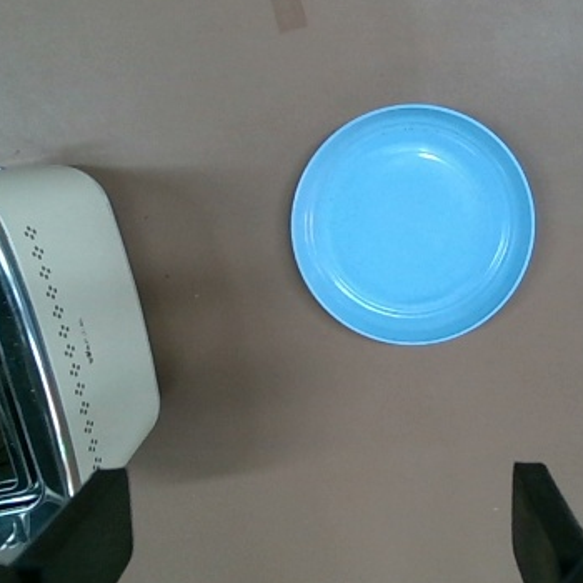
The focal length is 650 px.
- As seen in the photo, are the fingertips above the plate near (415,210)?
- No.
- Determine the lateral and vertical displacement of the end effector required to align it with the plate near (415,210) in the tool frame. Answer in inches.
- It's 2.0in right and 1.9in up.
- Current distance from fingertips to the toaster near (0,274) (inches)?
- It measures 11.4in.
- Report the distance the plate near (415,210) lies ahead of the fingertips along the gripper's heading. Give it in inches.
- 15.1in more.
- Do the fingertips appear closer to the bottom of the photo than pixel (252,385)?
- Yes.
